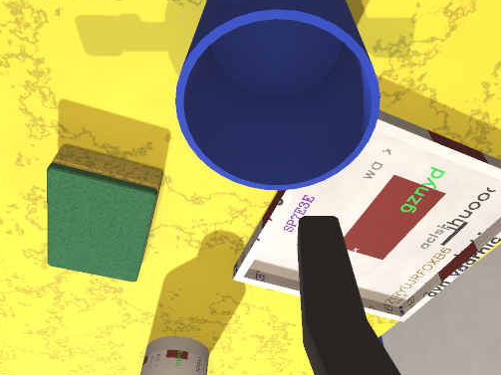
How far is it, along the gripper's heading, from the fingertips to the sponge?
Answer:
13.7 centimetres
If I wanted my jaws lined up with the tray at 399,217, how far would I slide sideways?
Answer:
12.8 centimetres to the right
Follow the gripper's pointing line: does it get within 2 centimetres of the mug? Return a boolean.
Answer:
false
Horizontally speaking, is the sponge right of the tool tip? Return a boolean.
Answer:
false
What's the along-axis gap between the gripper tips and the mug?
Answer:
15.5 centimetres
What direction, left or right, puts the gripper in line with the point at 432,185?
Answer:
right
